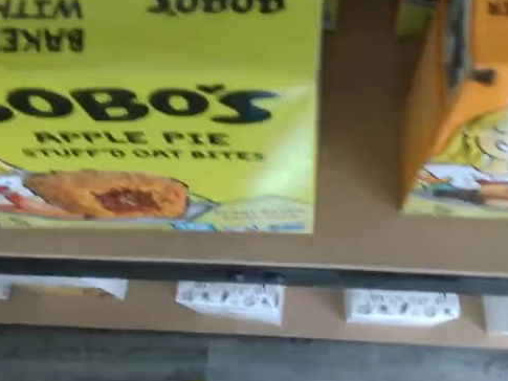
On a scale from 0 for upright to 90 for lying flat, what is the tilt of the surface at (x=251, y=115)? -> 5°.
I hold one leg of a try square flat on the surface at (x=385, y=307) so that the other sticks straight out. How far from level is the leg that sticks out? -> 70°.
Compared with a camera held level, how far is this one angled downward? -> 73°.
